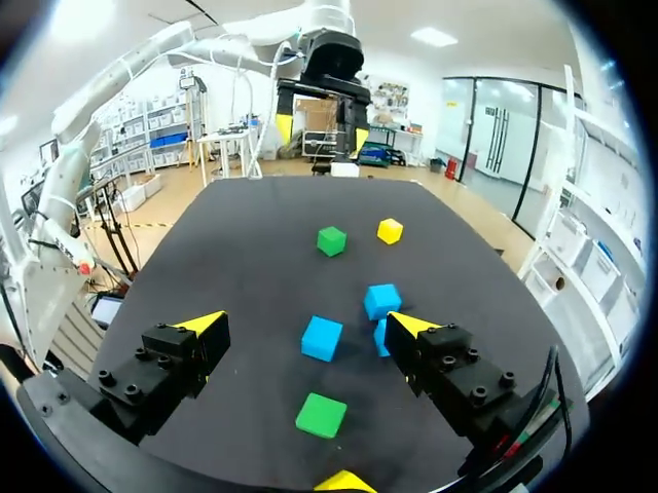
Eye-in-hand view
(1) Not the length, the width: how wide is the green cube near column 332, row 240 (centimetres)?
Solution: Just about 4.0 cm.
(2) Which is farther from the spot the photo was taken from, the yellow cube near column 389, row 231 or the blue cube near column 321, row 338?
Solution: The yellow cube sits farther back.
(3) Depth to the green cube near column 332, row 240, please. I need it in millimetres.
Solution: Around 314 mm.
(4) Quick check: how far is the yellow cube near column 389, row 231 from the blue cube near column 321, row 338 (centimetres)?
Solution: Roughly 23.6 cm in a straight line.
